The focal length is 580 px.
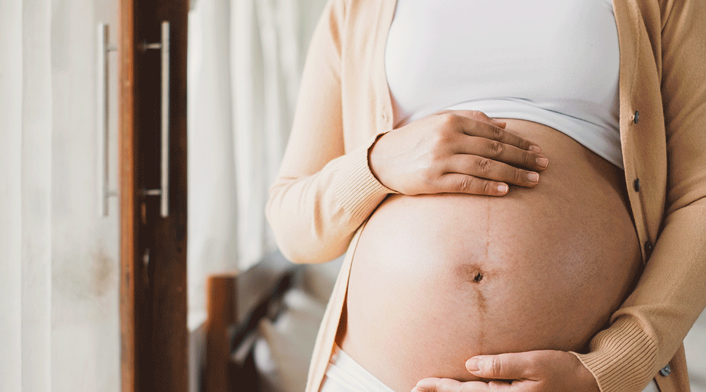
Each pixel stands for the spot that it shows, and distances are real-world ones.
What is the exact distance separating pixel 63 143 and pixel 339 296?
0.60 meters

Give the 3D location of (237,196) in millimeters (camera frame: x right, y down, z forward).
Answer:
(-420, 4, 2119)

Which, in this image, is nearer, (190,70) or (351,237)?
(351,237)

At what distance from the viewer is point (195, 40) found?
85.0 inches

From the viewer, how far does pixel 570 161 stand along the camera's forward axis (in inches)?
28.7

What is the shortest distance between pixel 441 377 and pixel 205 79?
5.22 feet

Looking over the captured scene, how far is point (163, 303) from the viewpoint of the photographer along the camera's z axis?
49.0 inches

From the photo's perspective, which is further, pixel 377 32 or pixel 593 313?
pixel 377 32

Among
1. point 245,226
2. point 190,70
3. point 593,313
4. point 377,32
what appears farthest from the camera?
point 245,226

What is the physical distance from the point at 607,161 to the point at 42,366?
952 mm

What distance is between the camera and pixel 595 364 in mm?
618

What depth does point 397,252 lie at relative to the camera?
2.37 ft

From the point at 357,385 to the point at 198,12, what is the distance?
1708 millimetres

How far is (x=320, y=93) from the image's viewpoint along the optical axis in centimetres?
87

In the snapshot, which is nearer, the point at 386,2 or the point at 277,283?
the point at 386,2

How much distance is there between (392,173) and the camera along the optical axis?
0.71 metres

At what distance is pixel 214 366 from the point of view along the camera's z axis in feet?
5.89

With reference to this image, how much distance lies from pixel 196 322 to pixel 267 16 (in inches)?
71.0

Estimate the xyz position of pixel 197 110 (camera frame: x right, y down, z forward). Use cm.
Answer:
(-53, -29, 201)

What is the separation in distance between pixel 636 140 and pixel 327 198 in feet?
1.33

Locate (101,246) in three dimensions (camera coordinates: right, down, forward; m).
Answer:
(-0.48, 0.10, 1.13)

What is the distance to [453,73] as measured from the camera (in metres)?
0.77

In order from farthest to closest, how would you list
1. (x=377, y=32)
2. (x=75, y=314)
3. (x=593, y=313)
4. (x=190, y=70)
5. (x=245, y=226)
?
(x=245, y=226), (x=190, y=70), (x=75, y=314), (x=377, y=32), (x=593, y=313)
